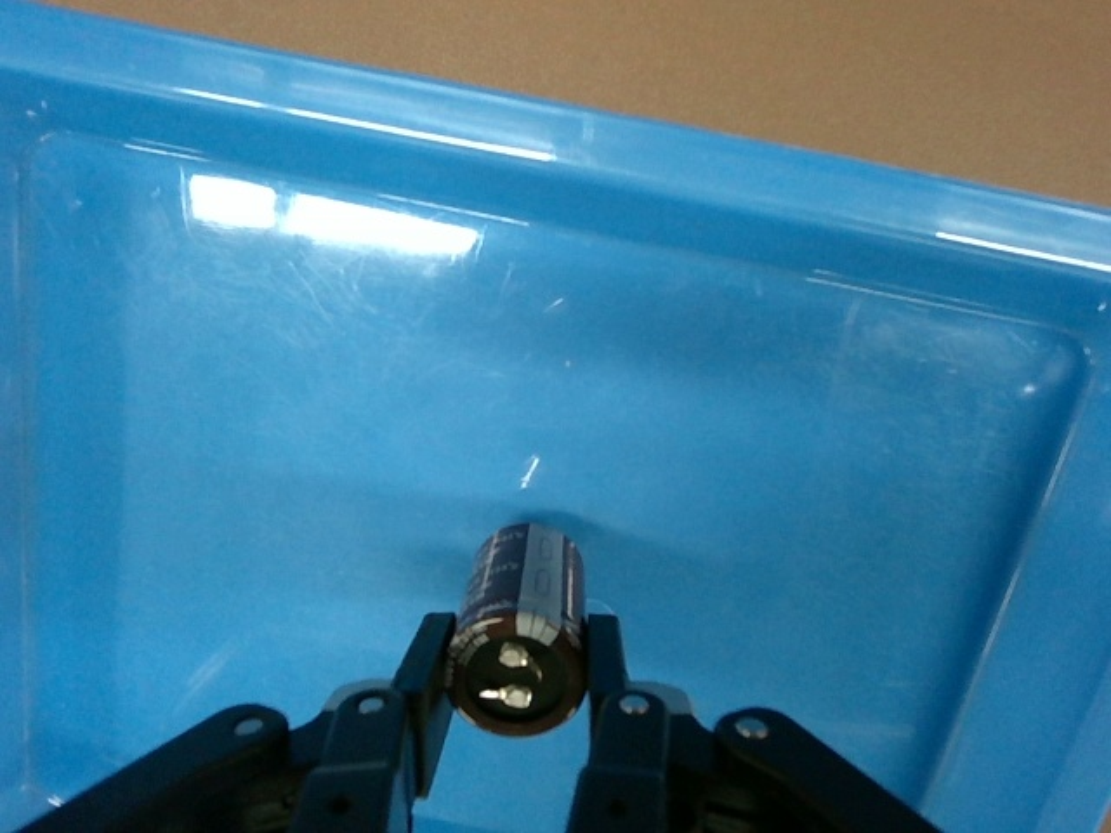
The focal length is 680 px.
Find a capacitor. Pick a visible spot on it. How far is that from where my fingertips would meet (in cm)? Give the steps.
Where the fingertips would meet: pixel (518, 678), depth ≈ 16.4 cm
Capacitor: pixel (519, 615), depth ≈ 13.2 cm
Forward = object depth − fingertip depth = 13.2 − 16.4 = -3.2 cm
Right of the fingertips ≈ 0.2 cm
Down from the fingertips ≈ -2.5 cm
Straight-line distance = √(forward² + right² + down²) = √((-3.2)² + 0.2² + (-2.5)²) = 4.1 cm
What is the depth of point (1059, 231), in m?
0.141
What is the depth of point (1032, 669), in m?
0.183
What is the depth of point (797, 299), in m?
0.173
